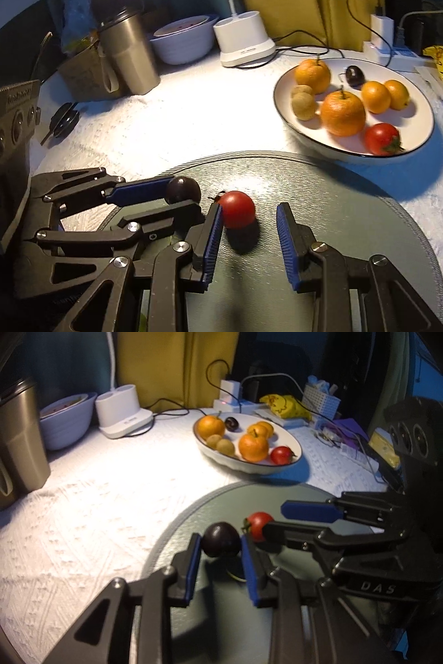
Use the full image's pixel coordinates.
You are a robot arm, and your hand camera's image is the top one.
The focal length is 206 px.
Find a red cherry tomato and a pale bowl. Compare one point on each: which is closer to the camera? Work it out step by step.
Red cherry tomato: pixel (236, 209), depth ~ 13.0 cm
Pale bowl: pixel (182, 44), depth ~ 32.5 cm
Depths: 13.0 < 32.5
Answer: red cherry tomato
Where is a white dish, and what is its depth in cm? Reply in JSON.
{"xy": [422, 110], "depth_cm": 16.1}
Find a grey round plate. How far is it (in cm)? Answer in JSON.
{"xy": [352, 220], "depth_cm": 13.0}
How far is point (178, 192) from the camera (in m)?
0.135
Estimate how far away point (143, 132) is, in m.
0.253
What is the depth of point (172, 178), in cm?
14.6
